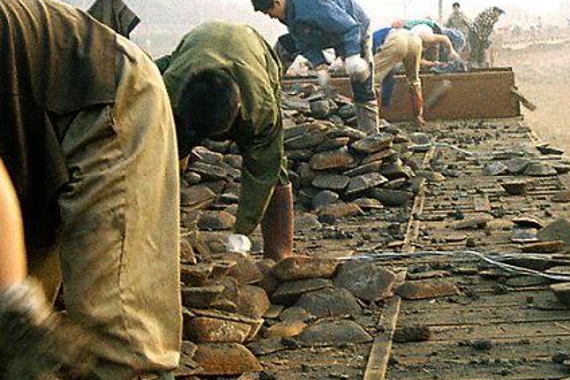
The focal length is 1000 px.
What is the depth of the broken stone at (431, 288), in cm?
480.9
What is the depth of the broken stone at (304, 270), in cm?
489.1
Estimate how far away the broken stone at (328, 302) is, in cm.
456.2
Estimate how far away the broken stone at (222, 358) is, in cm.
376.6
